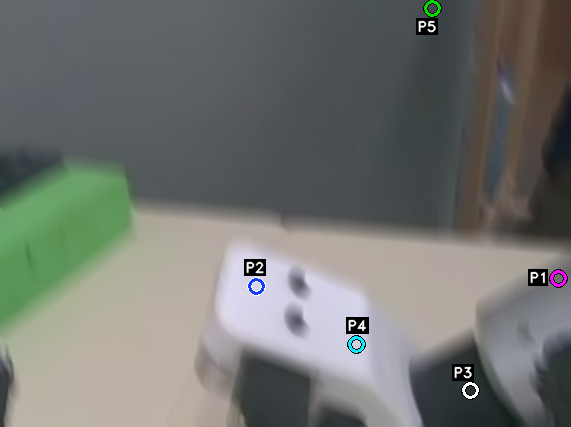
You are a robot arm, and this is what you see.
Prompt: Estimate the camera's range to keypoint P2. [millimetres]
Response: 221

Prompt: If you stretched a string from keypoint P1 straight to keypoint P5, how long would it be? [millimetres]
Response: 777

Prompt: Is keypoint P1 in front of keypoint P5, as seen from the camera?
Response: Yes.

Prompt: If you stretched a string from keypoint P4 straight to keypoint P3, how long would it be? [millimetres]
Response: 37

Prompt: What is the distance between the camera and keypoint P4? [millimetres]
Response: 218

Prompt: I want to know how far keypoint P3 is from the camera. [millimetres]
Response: 226

